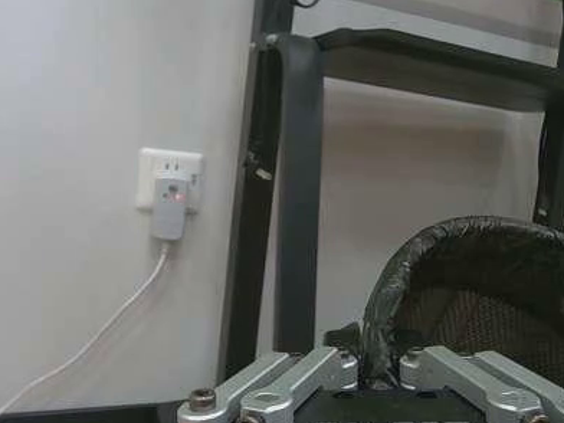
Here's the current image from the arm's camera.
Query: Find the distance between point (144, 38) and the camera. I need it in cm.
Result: 78 cm
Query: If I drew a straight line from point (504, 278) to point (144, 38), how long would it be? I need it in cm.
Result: 64 cm
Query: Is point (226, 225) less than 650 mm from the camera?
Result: no
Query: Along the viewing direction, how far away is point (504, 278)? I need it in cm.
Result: 27 cm
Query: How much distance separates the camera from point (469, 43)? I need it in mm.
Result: 933 mm
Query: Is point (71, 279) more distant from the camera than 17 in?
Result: yes
